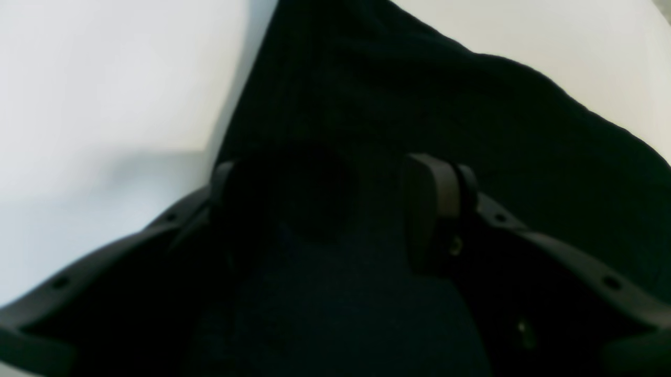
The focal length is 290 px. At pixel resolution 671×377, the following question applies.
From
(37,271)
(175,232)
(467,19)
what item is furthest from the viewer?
(467,19)

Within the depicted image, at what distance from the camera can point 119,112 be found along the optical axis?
0.115 m

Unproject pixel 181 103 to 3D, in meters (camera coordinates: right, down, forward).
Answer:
(-0.069, -0.038, 0.122)

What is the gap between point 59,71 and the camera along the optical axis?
11.1cm

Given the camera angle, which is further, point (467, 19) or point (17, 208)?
point (467, 19)

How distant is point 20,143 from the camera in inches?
4.11

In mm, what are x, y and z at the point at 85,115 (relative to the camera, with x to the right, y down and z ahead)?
(-101, -30, 111)

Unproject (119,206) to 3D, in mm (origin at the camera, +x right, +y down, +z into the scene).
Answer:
(-85, 6, 109)

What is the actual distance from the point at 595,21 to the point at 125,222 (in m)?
0.352

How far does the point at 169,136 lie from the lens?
118 mm

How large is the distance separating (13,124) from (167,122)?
0.053m

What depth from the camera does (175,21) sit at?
0.128 meters

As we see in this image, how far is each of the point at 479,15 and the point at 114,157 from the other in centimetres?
22.9

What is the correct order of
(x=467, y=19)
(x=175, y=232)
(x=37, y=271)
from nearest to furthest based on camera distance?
1. (x=175, y=232)
2. (x=37, y=271)
3. (x=467, y=19)

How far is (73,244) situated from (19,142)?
0.044m

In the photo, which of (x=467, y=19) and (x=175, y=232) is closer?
(x=175, y=232)

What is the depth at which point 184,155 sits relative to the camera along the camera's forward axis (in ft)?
0.390

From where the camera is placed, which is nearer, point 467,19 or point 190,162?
point 190,162

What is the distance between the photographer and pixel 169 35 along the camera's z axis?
12.6cm

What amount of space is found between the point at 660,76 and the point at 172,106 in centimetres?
38.3

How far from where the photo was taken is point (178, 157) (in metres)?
0.118

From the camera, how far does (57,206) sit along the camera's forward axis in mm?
104

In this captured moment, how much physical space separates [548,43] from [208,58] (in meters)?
0.234
